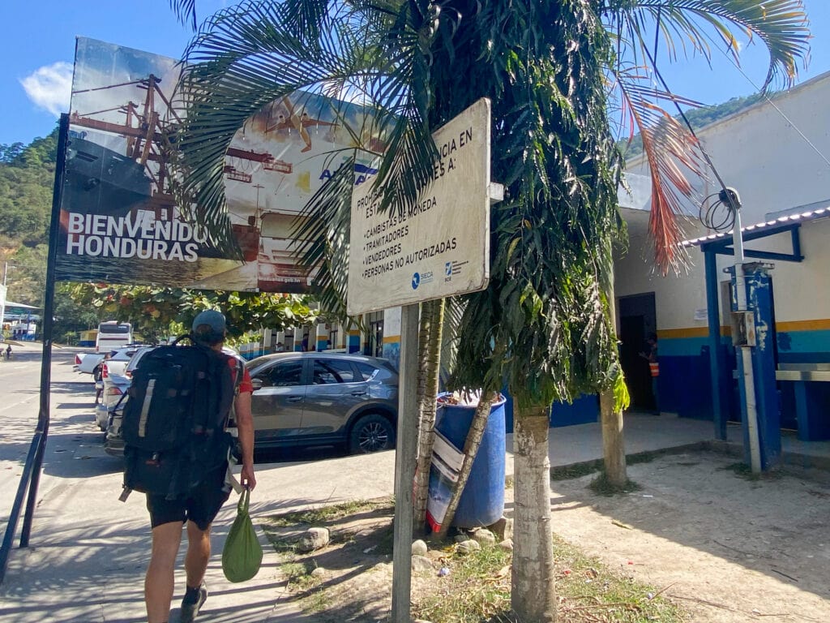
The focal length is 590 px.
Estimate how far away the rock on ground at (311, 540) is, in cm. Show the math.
Edge pixels: (296, 543), (330, 535)
Real span ≈ 27.9 cm
Apparent span = sqrt((330 - 296)^2 + (543 - 535)^2) = 35 px
Depth = focal length * real span / apparent span = 590 * 27.9 / 35 = 470.3 cm
